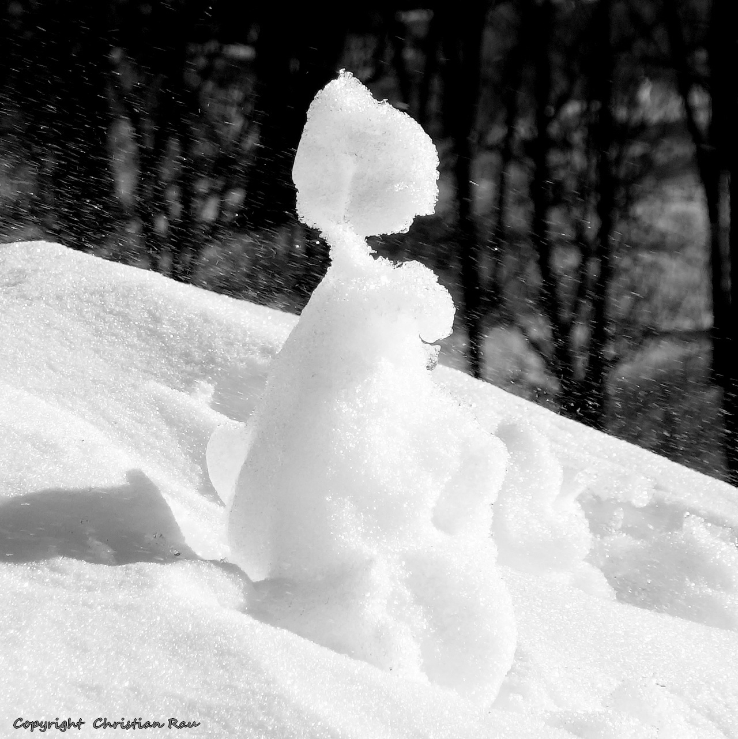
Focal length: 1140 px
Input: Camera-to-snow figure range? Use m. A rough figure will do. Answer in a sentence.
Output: The camera is separated from the snow figure by 0.89 m.
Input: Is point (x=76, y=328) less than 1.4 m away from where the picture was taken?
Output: Yes
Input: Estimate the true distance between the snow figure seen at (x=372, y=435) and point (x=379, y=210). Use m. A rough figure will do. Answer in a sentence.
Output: The snow figure seen at (x=372, y=435) and point (x=379, y=210) are 0.18 m apart.
